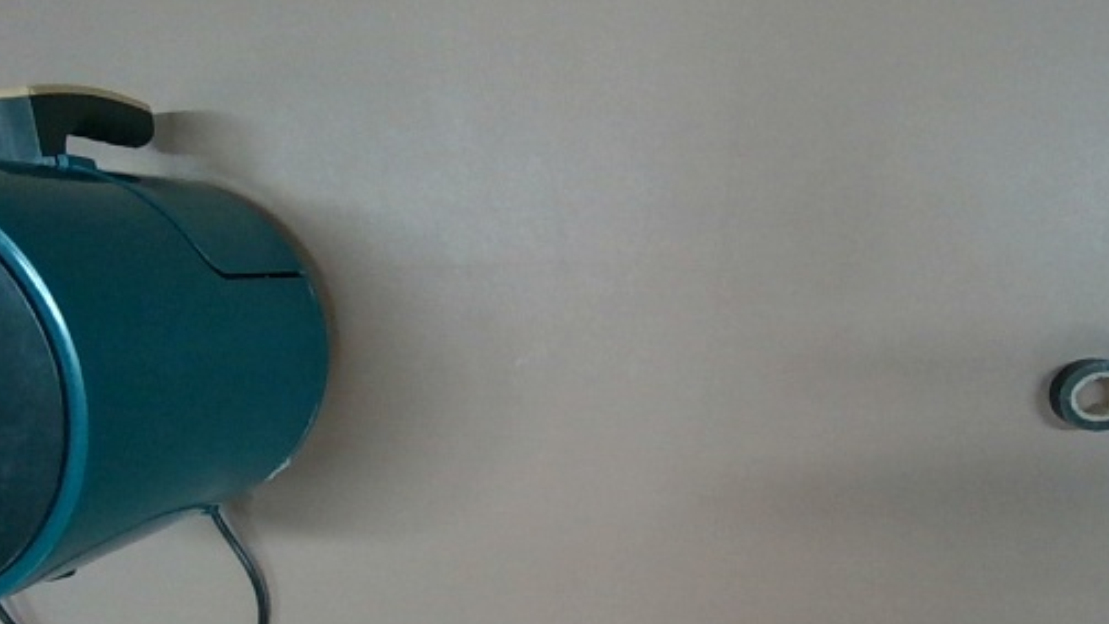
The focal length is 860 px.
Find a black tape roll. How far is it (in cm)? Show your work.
Pixel: (1096, 393)
Opposite edges: (1096, 358), (1096, 431)
Apparent size = 431 - 358 = 73 px
Real size ≈ 5.0 cm
Depth = focal length × real size / apparent size = 860 × 5.0 / 73 = 58.9 cm
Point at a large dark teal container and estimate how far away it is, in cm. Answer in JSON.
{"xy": [106, 397], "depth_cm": 39.3}
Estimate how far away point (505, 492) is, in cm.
62.5
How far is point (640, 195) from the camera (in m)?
0.584
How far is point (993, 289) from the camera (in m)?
0.580
